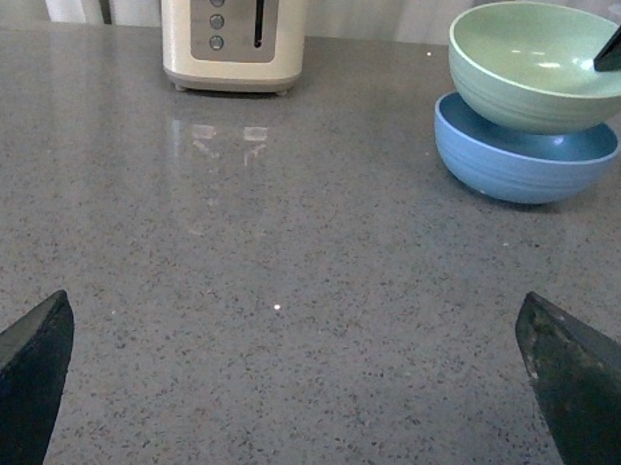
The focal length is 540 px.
Determine whether the green bowl at (521,56) or the blue bowl at (512,165) is closer to the gripper's fingertip.
Answer:
the blue bowl
